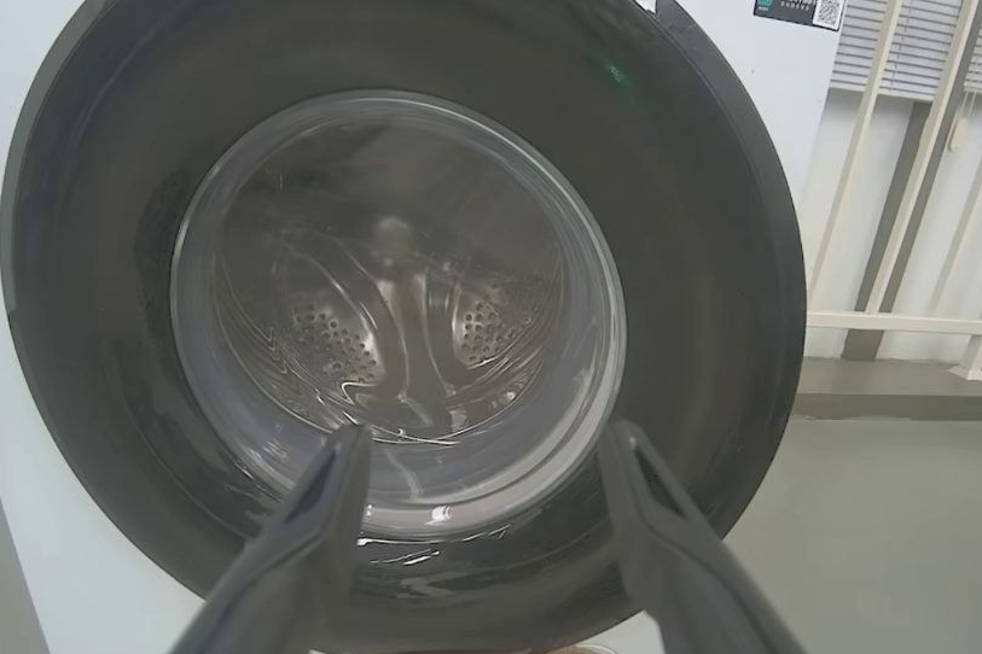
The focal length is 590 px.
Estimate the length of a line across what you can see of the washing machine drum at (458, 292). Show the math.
True span: about 46.0 cm
Edge pixels: (5, 292), (802, 292)
Span in pixels = 802 - 5 = 797 px
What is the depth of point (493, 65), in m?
0.320
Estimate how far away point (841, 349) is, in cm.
168.7
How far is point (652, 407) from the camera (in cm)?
38.7
